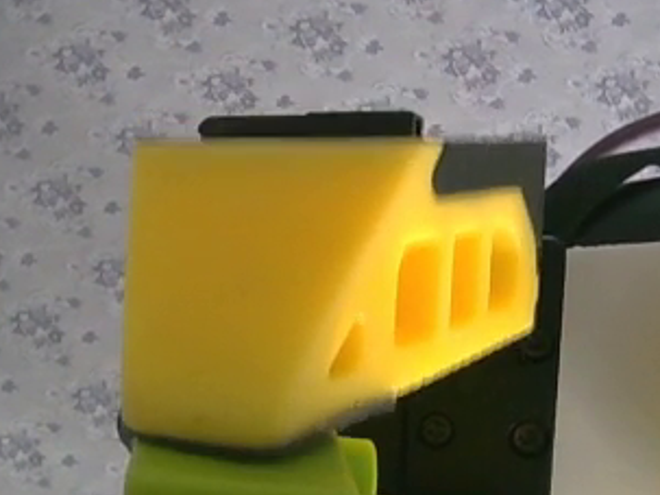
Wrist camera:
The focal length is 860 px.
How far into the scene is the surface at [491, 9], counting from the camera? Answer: 74.6 centimeters
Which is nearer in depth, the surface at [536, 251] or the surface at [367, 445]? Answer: The surface at [367, 445]
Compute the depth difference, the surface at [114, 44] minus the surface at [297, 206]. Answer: 63.7 centimeters
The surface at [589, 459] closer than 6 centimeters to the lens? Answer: No
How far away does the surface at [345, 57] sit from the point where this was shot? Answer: 73.8 centimeters
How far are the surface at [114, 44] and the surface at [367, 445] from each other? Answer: 68.4 centimeters
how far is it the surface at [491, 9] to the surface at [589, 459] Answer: 64.8 centimeters
